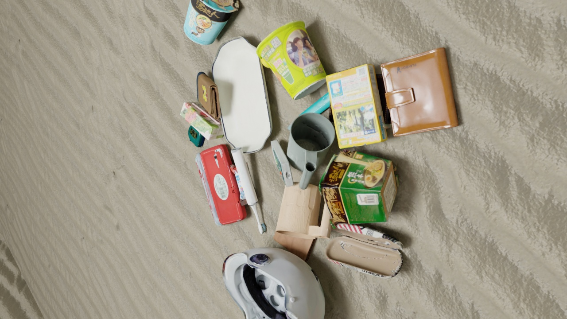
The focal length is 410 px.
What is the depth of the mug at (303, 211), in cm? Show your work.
Opposite edges: (276, 227), (331, 227)
True size: about 11.3 cm
Apparent size = 331 - 276 = 55 px
Depth = focal length * true size / apparent size = 410 * 11.3 / 55 = 84.2 cm
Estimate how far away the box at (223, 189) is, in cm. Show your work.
Opposite edges: (209, 147), (232, 223)
True size: about 20.5 cm
Apparent size = sqrt((232 - 209)^2 + (223 - 147)^2) = 79 px
Depth = focal length * true size / apparent size = 410 * 20.5 / 79 = 106.4 cm
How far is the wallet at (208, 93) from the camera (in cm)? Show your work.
Opposite edges: (200, 71), (218, 121)
True size: about 12.8 cm
Apparent size = sqrt((218 - 200)^2 + (121 - 71)^2) = 53 px
Depth = focal length * true size / apparent size = 410 * 12.8 / 53 = 99.0 cm
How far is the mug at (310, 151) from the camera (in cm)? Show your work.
Opposite edges: (332, 124), (299, 187)
True size: about 13.7 cm
Apparent size = sqrt((332 - 299)^2 + (187 - 124)^2) = 71 px
Depth = focal length * true size / apparent size = 410 * 13.7 / 71 = 79.1 cm
